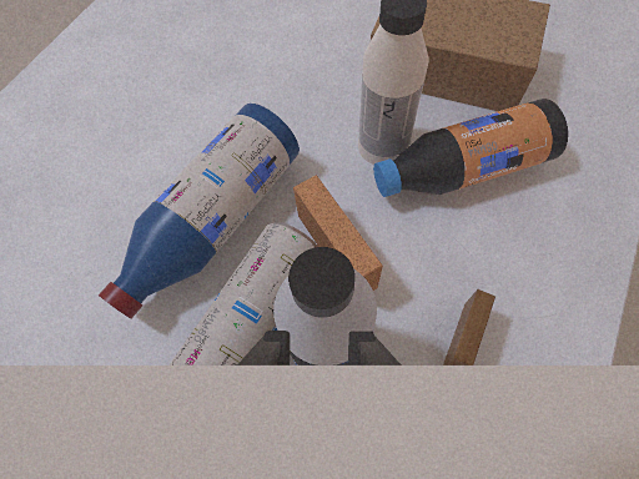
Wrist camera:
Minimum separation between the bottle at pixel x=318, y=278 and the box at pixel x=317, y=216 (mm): 15 millimeters
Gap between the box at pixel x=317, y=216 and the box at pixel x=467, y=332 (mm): 68 millimeters
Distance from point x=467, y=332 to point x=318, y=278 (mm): 156 millimeters
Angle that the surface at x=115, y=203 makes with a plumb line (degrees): 90 deg
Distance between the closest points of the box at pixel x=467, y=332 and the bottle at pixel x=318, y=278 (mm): 58 millimeters
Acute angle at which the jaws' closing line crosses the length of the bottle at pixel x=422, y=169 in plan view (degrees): 18 deg
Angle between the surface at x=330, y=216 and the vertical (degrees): 90 deg
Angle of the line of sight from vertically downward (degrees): 25 deg
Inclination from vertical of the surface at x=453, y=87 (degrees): 0 deg
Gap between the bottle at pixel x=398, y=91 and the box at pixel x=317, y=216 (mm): 66 millimeters
